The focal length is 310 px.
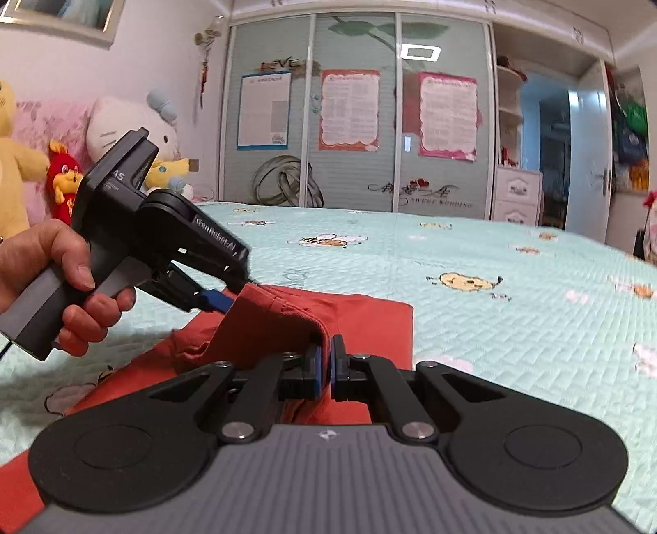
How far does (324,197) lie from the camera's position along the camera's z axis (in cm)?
223.4

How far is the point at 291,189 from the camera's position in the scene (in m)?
2.249

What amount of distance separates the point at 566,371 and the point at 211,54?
8.562 ft

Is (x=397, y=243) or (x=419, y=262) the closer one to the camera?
(x=419, y=262)

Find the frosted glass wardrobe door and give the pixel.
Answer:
(443, 136)

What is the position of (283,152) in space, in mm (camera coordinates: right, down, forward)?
(-347, -872, 2173)

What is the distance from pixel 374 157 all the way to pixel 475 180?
74.3 cm

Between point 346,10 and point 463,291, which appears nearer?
point 463,291

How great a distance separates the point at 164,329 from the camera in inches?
11.31

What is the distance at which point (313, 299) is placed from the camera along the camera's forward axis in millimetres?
347

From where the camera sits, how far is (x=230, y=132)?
2.192m

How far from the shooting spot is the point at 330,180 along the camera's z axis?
2188mm

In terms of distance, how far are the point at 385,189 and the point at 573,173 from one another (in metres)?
2.062

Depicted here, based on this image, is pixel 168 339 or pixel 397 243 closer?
pixel 168 339

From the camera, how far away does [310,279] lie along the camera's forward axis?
1.478 feet

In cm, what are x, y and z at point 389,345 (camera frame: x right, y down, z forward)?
(5.3, 6.7, 26.2)

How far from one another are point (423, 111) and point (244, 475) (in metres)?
2.268

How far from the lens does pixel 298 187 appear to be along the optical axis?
2.233m
